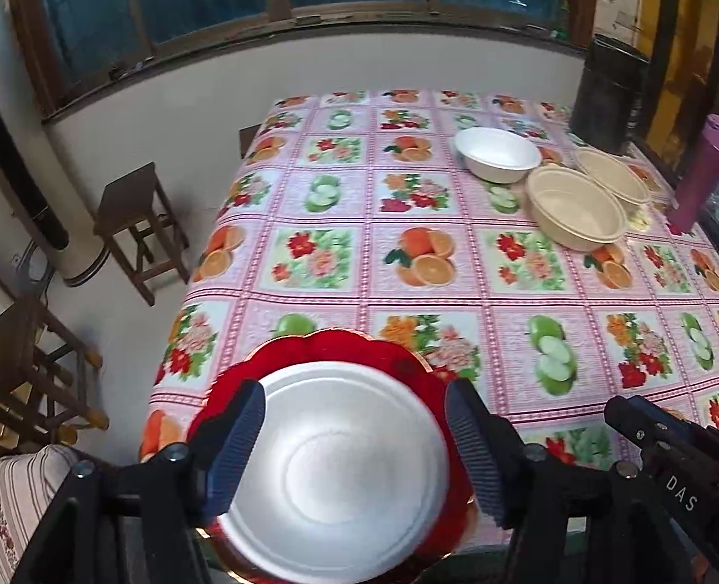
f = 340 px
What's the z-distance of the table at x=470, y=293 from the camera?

0.334 metres

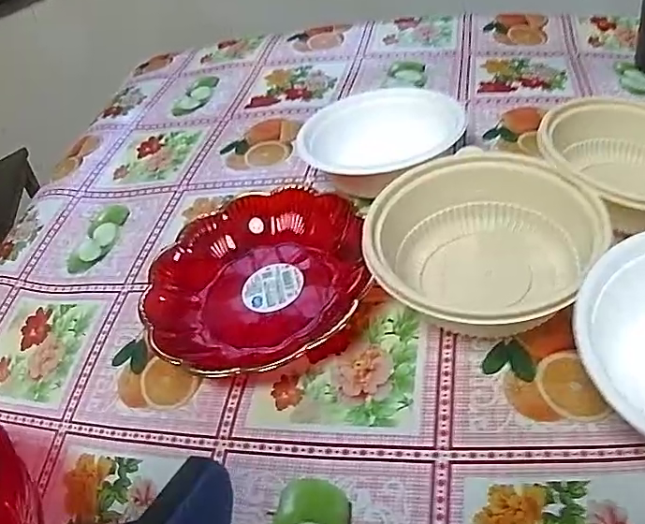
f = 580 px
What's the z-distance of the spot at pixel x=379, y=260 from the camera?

0.318 metres

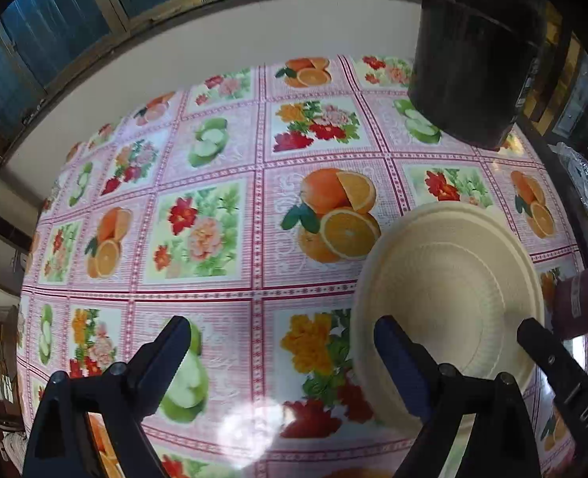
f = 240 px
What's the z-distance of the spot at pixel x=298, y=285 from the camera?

0.170 metres

